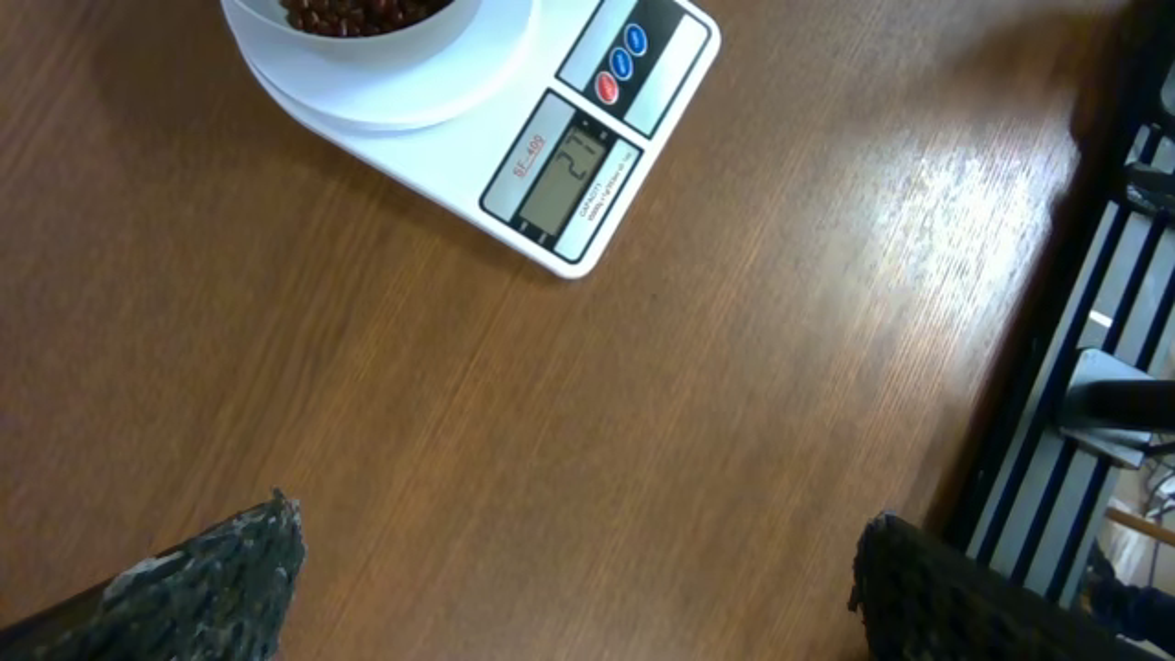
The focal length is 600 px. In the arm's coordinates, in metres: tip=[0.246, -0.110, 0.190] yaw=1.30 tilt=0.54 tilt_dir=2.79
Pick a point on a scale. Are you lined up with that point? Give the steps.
Scale: pixel (516, 111)
Going straight down, the gripper lands at: (565, 433)
Offset right in the image ≈ -0.026 m
Offset up in the image ≈ 0.154 m
Image right, in the arm's axes = (cos(yaw), sin(yaw)) = (cos(1.30), sin(1.30)) = (0.267, 0.964)
Image up, in the arm's axes = (-sin(yaw), cos(yaw)) = (-0.964, 0.267)
Move = offset right * image right + offset up * image up = -0.026 * (0.267, 0.964) + 0.154 * (-0.964, 0.267) = (-0.155, 0.016) m
Goal = tip + move = (0.246, -0.110) + (-0.155, 0.016) = (0.091, -0.094) m
Distance to move = sqrt((-0.155)^2 + 0.016^2) = 0.156 m
Lined up (within 0.02 m)? 0.156 >= 0.02, so no
